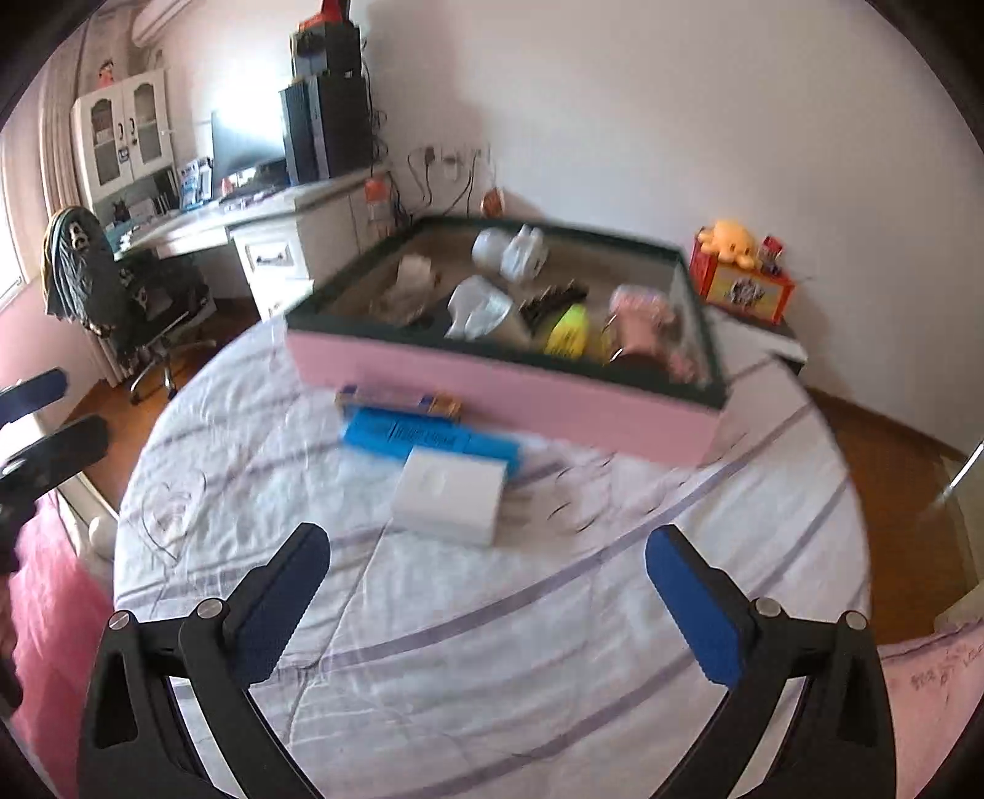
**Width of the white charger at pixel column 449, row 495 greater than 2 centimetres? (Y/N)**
Y

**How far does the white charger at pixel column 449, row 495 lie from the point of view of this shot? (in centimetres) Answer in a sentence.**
In camera coordinates, the white charger at pixel column 449, row 495 has a depth of 17.5 centimetres.

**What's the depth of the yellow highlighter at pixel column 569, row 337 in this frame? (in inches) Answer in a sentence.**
The camera sees the yellow highlighter at pixel column 569, row 337 at a depth of 10.4 inches.

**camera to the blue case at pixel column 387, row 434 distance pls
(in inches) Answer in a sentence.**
The distance between the lens and the blue case at pixel column 387, row 434 is 8.4 inches.

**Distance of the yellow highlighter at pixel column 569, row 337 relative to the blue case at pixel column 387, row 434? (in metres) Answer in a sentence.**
The actual distance between the blue case at pixel column 387, row 434 and the yellow highlighter at pixel column 569, row 337 is close to 0.144 metres.

